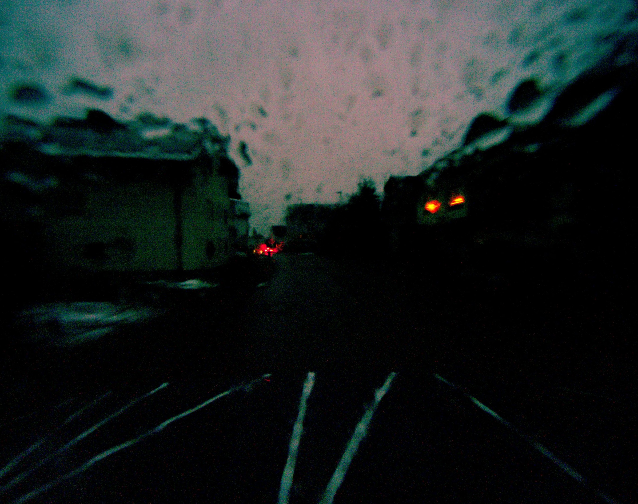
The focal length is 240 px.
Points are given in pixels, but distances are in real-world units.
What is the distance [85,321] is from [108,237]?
8.29 metres

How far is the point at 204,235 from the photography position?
1352 cm

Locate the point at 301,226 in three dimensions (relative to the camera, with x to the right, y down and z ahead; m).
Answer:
(-5.05, -7.32, 69.21)

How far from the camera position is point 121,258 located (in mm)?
11822

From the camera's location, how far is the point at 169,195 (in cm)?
1202

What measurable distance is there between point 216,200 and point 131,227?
5.66m

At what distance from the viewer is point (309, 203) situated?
73147mm

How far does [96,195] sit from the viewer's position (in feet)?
37.6

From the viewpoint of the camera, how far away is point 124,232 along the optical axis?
38.8 ft

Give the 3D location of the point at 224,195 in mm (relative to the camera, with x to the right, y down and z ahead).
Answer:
(-7614, -4579, 19303)

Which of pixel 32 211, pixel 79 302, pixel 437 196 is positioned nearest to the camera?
pixel 79 302

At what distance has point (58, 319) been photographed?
18.5ft

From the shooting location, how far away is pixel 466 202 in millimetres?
13580

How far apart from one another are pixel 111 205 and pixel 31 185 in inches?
137

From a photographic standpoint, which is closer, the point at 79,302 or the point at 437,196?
the point at 79,302

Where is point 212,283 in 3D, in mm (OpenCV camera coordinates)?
(-5195, 1512, 11717)

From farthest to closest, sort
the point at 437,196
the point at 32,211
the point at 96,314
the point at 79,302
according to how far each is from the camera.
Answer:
the point at 437,196, the point at 32,211, the point at 79,302, the point at 96,314

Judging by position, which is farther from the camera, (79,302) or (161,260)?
(161,260)

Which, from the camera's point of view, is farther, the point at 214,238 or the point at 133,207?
the point at 214,238

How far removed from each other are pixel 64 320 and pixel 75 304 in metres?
1.82

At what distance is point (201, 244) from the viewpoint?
13.0 meters

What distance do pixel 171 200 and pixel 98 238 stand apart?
3.92 meters

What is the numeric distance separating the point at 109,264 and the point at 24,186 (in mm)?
5030
